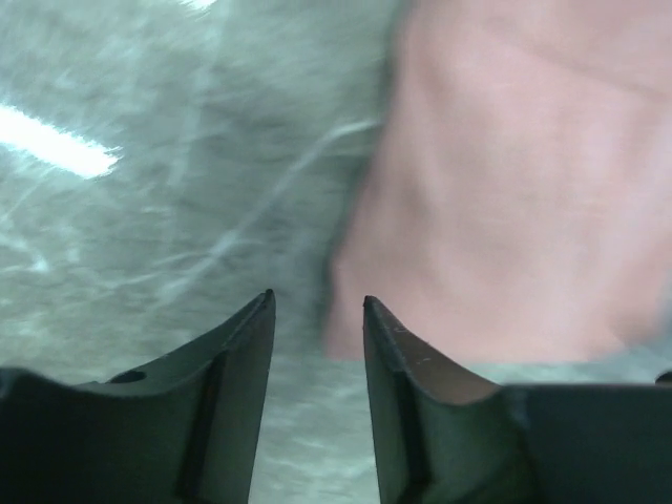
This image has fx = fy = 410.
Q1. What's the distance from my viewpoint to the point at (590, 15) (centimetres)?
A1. 16.8

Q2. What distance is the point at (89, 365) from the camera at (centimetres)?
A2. 17.9

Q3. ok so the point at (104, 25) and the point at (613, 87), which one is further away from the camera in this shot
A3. point at (613, 87)

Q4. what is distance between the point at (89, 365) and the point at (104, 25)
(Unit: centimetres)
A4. 13.6

